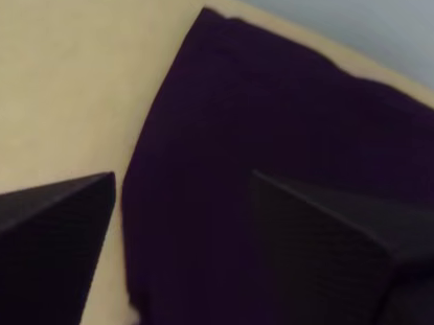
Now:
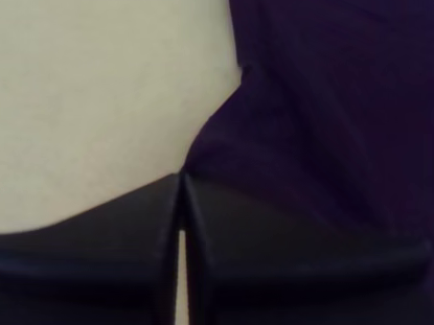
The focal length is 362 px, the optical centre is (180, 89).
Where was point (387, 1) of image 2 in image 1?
[320, 179]
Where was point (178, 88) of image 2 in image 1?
hidden
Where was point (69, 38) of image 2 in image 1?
out of view
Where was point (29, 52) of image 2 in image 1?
out of view
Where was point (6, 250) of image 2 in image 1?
on the gripper
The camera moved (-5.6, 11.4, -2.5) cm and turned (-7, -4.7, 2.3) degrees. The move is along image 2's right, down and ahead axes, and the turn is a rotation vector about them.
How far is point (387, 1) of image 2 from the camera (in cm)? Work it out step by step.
Same point in image 1: (320, 179)
Lens distortion: too large to triangulate
Estimated depth ≈ 28.4 cm
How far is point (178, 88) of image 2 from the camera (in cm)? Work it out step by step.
Same point in image 1: hidden, so can't triangulate
Estimated depth ≈ 24.9 cm
